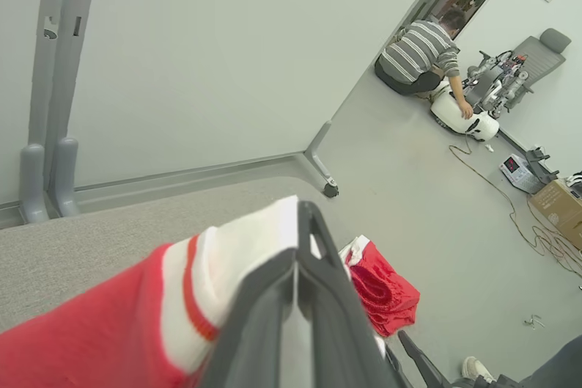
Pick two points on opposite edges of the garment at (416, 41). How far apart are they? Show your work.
Physical span ≈ 39.2 cm
Edge pixels: (413, 22), (421, 73)
Span in pixels = √((421 − 413)² + (73 − 22)²) = 52 px
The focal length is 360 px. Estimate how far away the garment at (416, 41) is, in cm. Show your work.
Depth = focal length × physical span ÷ span in pixels = 360 × 39.2 ÷ 52 = 271.4 cm
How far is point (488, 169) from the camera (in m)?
2.756
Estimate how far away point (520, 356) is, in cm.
135.5
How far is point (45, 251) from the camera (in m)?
0.404
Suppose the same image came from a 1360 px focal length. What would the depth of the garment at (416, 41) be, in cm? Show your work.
Depth = focal length × physical span ÷ span in pixels = 1360 × 39.2 ÷ 52 = 1025.2 cm
